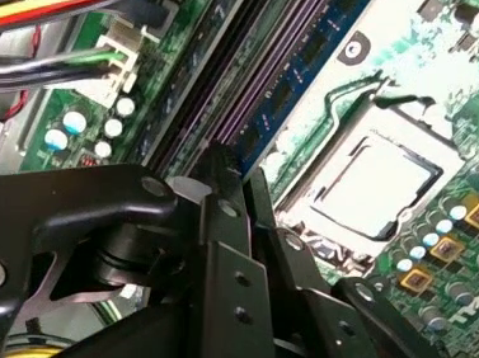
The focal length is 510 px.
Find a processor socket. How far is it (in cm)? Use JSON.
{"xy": [386, 164], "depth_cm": 18.1}
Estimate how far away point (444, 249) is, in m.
0.200
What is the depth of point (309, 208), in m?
0.192
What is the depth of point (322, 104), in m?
0.173
